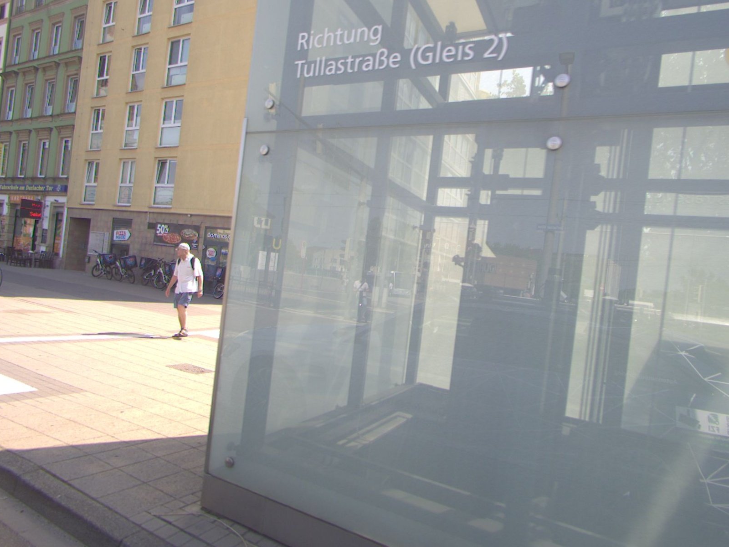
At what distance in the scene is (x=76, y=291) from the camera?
51.1ft

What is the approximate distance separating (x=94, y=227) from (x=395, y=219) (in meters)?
25.9

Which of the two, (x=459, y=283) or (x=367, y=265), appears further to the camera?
(x=367, y=265)

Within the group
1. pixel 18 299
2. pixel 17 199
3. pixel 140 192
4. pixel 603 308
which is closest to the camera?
pixel 603 308

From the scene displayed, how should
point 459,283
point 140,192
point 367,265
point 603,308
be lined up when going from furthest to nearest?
point 140,192, point 367,265, point 459,283, point 603,308

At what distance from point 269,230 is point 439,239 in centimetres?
98

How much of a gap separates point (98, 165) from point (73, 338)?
19368 millimetres

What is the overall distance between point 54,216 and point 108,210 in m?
5.43

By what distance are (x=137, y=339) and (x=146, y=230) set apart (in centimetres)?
1522

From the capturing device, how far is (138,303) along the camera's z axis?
1395 cm

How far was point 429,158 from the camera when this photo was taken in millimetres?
2084

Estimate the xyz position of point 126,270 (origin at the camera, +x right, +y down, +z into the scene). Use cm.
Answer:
(-1072, -9, 2087)

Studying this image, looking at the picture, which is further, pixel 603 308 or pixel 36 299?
pixel 36 299

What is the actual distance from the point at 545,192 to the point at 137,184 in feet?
77.5

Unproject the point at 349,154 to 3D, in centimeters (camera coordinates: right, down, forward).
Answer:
(-7, -57, 226)

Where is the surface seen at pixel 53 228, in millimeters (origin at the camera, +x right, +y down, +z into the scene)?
(-17529, -2415, 26318)

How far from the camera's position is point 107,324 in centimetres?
973

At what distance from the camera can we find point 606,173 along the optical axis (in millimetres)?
1748

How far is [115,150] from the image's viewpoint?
76.0ft

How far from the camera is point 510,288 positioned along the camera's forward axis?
6.20 ft

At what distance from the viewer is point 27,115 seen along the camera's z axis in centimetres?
2888

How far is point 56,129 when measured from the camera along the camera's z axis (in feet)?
85.9

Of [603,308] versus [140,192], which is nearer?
[603,308]
